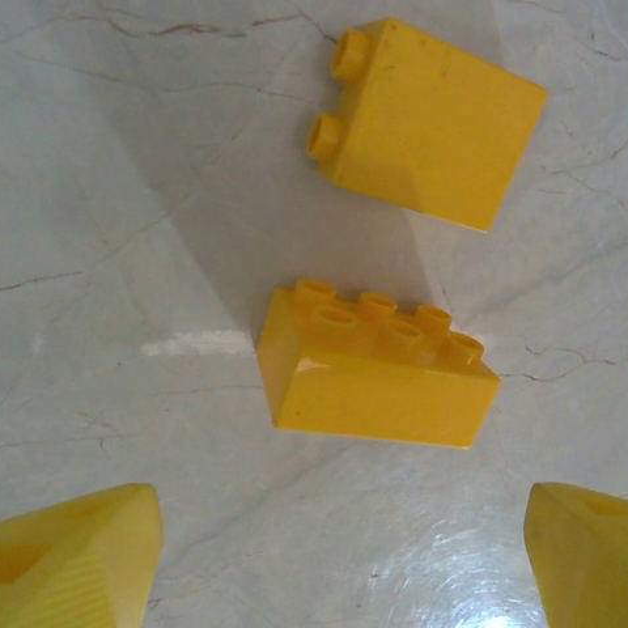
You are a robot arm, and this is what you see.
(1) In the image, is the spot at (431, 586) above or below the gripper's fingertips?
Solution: Below
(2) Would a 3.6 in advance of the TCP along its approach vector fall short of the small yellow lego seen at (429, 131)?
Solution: No
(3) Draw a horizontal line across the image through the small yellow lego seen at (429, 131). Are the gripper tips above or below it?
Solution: Below
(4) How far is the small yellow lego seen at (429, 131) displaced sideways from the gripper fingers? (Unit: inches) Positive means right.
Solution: 0.7
